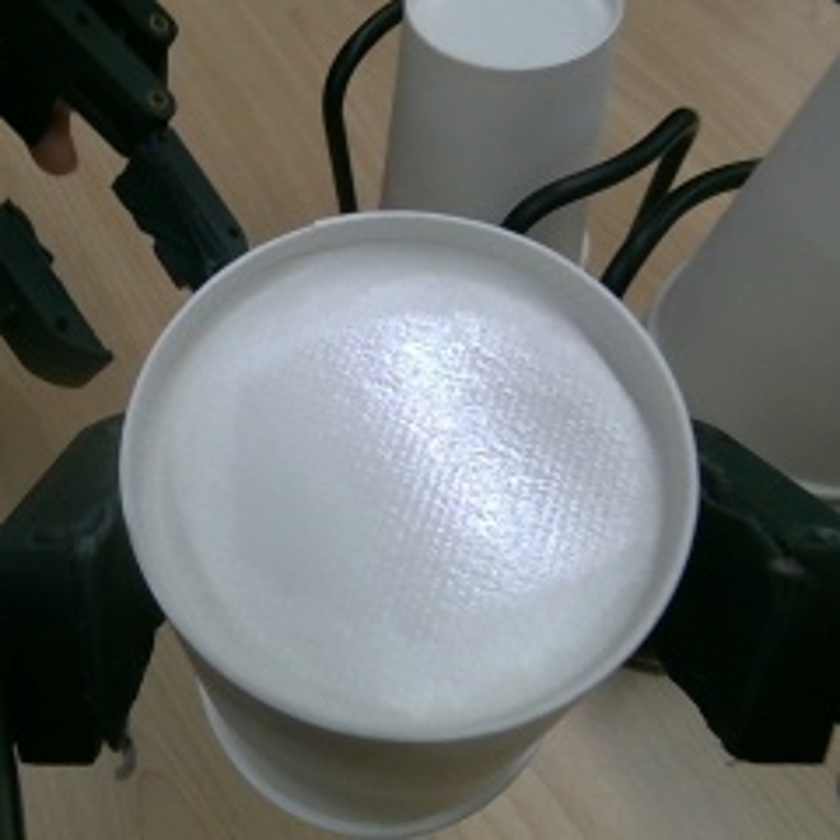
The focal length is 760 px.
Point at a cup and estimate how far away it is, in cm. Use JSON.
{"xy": [414, 509], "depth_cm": 7.5}
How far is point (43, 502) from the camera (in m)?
0.07
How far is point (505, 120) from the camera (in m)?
0.19
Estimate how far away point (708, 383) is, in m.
0.17
